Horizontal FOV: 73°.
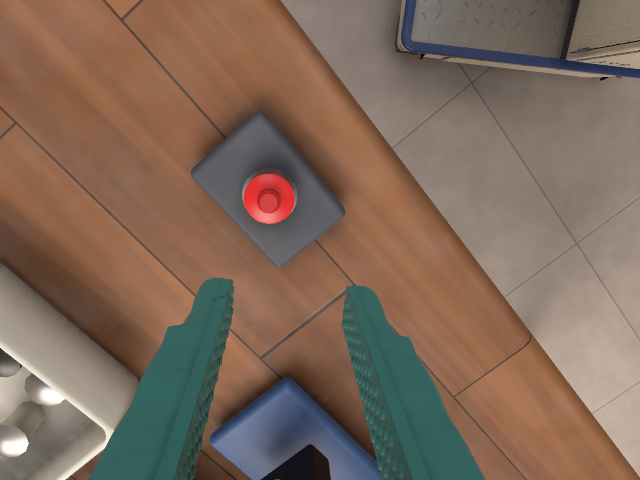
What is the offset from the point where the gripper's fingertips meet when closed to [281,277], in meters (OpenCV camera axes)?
(-0.015, 0.003, 0.141)

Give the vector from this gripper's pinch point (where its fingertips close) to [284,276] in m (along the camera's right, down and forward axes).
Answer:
(-0.013, 0.002, 0.141)

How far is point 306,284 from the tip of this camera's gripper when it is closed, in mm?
144

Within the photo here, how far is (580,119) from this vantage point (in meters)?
1.12

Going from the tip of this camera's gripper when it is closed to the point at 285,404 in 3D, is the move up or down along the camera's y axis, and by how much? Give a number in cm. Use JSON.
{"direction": "down", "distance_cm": 9.6}

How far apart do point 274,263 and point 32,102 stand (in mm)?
175

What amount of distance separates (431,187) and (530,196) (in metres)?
0.28

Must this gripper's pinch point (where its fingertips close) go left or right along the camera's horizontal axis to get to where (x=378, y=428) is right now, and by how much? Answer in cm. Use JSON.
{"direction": "right", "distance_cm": 2.6}

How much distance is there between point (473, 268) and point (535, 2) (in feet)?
2.70

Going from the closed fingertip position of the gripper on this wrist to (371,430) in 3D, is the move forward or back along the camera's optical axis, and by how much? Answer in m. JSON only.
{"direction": "back", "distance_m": 0.054}

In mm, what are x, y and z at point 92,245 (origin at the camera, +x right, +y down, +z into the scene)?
(-151, 4, 290)

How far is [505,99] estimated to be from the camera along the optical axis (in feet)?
3.59

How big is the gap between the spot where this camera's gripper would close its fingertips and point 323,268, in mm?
142

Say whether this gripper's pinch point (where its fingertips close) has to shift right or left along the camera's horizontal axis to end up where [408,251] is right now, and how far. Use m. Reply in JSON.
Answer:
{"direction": "right", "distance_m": 0.074}

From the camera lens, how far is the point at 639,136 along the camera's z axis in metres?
1.15

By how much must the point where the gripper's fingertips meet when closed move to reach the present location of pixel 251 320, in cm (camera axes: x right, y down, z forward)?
(-3.8, 3.4, 14.9)

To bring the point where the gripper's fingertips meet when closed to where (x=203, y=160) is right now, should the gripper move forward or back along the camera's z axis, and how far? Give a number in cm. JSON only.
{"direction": "forward", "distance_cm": 9.8}

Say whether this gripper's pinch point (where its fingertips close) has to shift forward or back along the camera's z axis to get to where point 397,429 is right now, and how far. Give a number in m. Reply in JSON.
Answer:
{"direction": "back", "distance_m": 0.074}

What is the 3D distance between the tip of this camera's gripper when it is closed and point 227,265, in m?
0.14

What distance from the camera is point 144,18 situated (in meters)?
0.25
